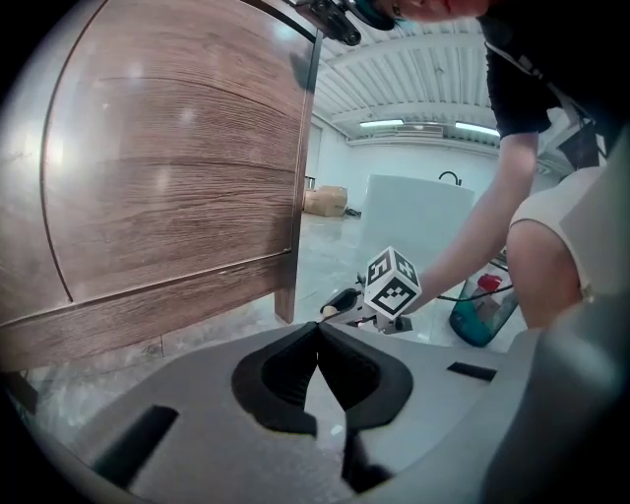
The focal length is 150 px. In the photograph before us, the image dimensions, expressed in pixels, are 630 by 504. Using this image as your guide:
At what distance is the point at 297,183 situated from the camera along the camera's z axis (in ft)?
0.860

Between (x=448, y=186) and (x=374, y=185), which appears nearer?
(x=448, y=186)

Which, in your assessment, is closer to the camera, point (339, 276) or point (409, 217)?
point (339, 276)

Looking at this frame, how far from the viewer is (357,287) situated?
0.292 meters

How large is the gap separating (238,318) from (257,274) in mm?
207

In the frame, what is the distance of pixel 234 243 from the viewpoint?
0.697ft

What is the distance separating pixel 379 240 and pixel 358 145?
5028 mm

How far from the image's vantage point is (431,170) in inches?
127.31

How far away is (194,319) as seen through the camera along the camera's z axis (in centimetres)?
18.6

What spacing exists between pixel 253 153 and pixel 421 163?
5.047 metres

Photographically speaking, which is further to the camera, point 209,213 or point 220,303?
point 220,303

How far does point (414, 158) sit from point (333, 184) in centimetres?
272.2

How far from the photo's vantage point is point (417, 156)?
337.6 centimetres

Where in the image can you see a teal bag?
(476, 312)

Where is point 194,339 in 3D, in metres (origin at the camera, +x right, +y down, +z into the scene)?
(-0.291, 0.213, 0.264)

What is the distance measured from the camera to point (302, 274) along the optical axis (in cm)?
66.4

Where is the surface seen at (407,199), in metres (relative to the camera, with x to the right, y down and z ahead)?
(0.600, -0.338, 0.861)

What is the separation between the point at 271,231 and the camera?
25.6cm
